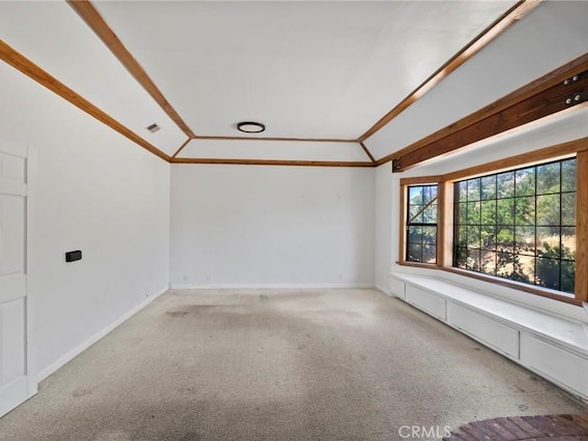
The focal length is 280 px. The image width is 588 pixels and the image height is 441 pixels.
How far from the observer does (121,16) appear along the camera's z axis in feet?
6.60

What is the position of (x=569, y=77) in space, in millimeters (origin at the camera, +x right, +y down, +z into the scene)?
(2162, -1128, 2279)

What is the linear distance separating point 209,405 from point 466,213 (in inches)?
174

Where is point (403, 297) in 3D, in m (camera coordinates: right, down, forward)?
(1.86, 1.32, 4.85)

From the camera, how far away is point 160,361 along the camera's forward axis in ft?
8.77

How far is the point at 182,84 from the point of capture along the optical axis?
3075mm

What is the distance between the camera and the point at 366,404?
2136 mm

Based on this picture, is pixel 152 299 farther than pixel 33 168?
Yes

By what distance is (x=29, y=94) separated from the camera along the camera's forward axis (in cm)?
216

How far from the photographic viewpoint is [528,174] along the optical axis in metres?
3.55

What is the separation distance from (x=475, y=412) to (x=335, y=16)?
309 centimetres

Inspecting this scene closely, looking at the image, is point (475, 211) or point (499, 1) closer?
point (499, 1)

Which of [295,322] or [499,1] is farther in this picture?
[295,322]

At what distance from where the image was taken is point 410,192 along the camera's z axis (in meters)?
5.27

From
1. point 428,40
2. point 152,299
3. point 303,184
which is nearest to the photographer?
point 428,40

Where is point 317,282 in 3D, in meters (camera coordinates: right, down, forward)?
(0.47, 1.28, 5.82)

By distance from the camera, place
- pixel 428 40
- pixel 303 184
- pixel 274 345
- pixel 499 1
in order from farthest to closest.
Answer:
1. pixel 303 184
2. pixel 274 345
3. pixel 428 40
4. pixel 499 1

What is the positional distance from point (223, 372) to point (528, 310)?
3.33m

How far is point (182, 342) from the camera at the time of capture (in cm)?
313

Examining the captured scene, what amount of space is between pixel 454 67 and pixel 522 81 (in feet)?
1.83

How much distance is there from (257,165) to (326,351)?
3884 millimetres

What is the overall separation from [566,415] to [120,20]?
4.38 m

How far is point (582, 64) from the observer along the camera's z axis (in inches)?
85.4
